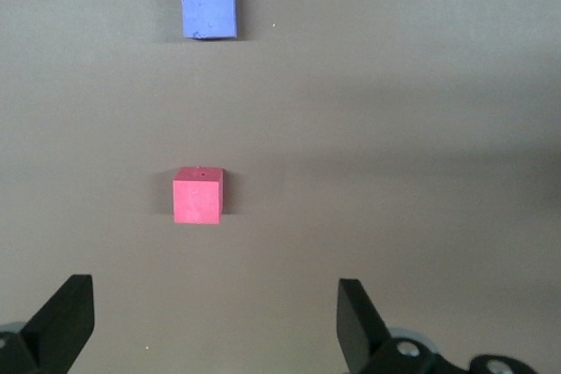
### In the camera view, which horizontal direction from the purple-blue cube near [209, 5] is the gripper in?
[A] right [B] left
A

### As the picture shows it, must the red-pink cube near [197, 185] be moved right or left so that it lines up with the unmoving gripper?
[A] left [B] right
B

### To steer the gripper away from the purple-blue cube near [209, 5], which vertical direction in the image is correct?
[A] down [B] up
A

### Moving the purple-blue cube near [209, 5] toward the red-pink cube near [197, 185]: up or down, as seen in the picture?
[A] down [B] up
A

